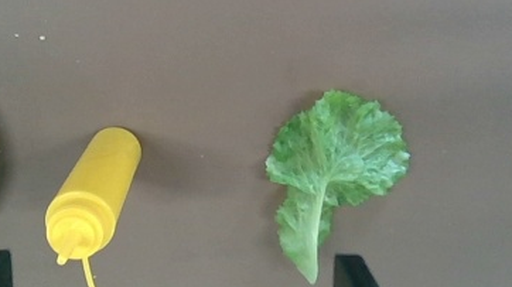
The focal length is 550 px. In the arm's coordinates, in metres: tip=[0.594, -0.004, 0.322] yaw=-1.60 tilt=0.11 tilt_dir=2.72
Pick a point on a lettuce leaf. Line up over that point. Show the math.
Lettuce leaf: pixel (338, 156)
Spot straight below the gripper: (214, 56)
Offset right in the picture ≈ 0.109 m
Offset up in the picture ≈ -0.087 m
Picture right, in the arm's axes = (cos(yaw), sin(yaw)) = (cos(-1.60), sin(-1.60)) = (-0.029, -1.000)
Picture up, in the arm's axes = (-sin(yaw), cos(yaw)) = (1.000, -0.029)
Move = offset right × picture right + offset up × picture up = 0.109 × (-0.029, -1.000) + (-0.087) × (1.000, -0.029) = (-0.090, -0.106) m
Goal = tip + move = (0.594, -0.004) + (-0.090, -0.106) = (0.504, -0.110) m
Length of the move = √((-0.090)² + (-0.106)²) = 0.139 m
Lined up already (within 0.02 m)? 0.139 ≥ 0.02, so no
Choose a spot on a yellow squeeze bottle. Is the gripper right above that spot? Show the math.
Yellow squeeze bottle: pixel (84, 212)
Spot straight below the gripper: (214, 56)
Offset right in the picture ≈ -0.081 m
Offset up in the picture ≈ -0.074 m
Picture right, in the arm's axes = (cos(yaw), sin(yaw)) = (cos(-1.60), sin(-1.60)) = (-0.029, -1.000)
Picture up, in the arm's axes = (-sin(yaw), cos(yaw)) = (1.000, -0.029)
Move = offset right × picture right + offset up × picture up = -0.081 × (-0.029, -1.000) + (-0.074) × (1.000, -0.029) = (-0.072, 0.083) m
Goal = tip + move = (0.594, -0.004) + (-0.072, 0.083) = (0.522, 0.079) m
Length of the move = √((-0.072)² + 0.083²) = 0.110 m
Lined up (within 0.02 m)? 0.110 ≥ 0.02, so no
